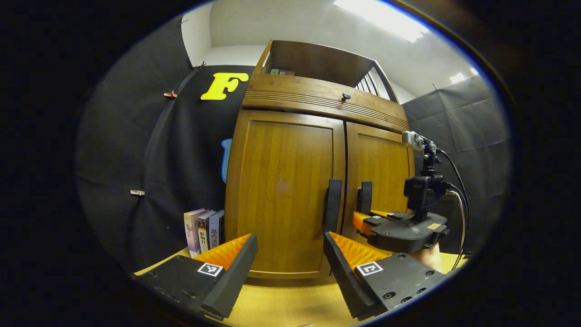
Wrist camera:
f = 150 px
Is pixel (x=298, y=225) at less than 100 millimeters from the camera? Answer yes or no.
No.
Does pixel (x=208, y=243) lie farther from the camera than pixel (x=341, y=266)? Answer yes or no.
Yes.
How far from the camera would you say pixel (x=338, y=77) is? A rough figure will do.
Roughly 744 millimeters from the viewpoint.
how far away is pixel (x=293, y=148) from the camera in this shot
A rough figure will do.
Close to 342 millimeters.
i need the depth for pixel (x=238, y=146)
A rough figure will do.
It's 320 millimeters away.
